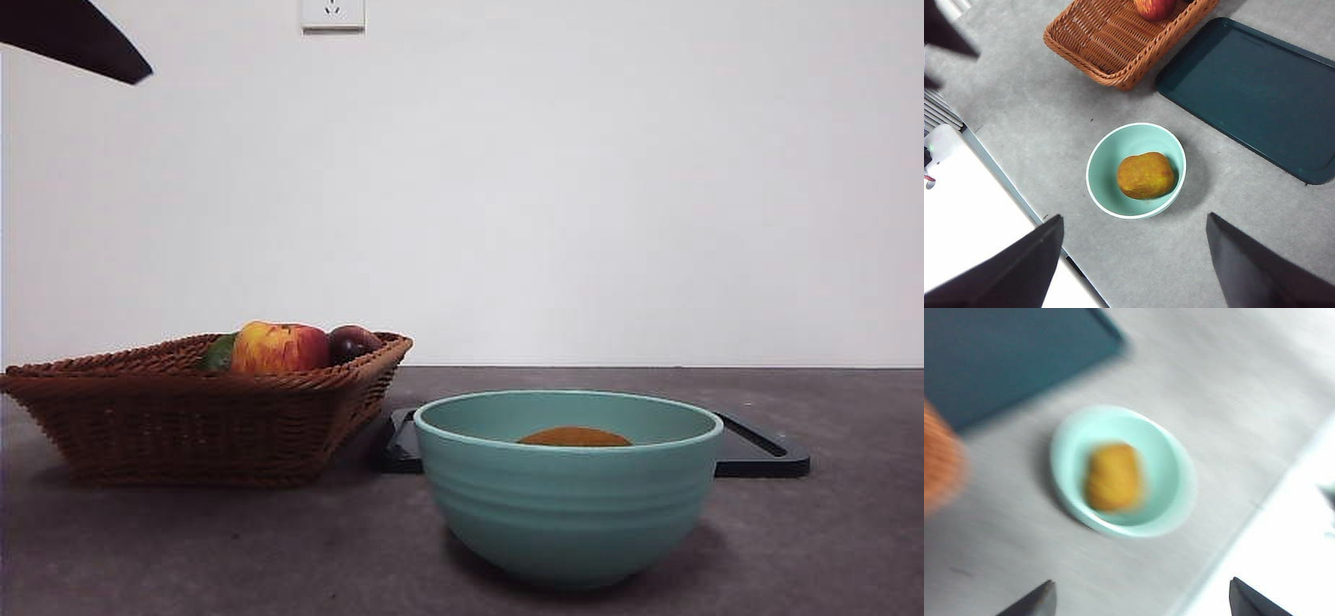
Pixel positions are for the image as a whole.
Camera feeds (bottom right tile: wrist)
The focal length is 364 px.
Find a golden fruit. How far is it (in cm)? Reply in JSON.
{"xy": [1114, 476], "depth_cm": 31.7}
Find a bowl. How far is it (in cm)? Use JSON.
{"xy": [1182, 480], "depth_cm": 34.1}
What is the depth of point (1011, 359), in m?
0.369
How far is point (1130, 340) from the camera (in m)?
0.460
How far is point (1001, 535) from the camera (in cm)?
30.2
